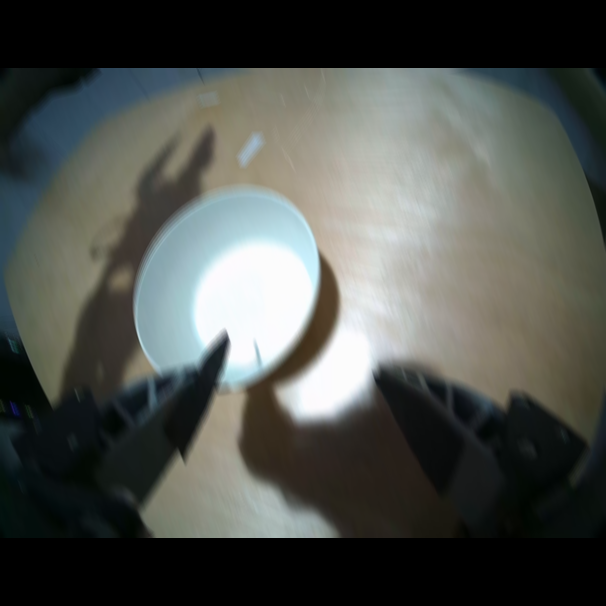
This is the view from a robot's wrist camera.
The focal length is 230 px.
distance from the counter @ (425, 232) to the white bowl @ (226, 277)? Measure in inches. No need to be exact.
6 in
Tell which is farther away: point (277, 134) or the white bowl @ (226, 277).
Point (277, 134)
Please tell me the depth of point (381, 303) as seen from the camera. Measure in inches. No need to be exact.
6 in
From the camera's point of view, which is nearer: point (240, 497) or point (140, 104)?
Point (240, 497)
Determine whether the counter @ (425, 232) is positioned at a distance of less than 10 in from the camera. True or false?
True
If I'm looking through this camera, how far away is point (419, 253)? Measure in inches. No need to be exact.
6 in
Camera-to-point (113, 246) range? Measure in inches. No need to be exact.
10 in
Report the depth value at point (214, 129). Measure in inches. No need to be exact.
11 in
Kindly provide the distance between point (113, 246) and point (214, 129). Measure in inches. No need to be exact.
8 in
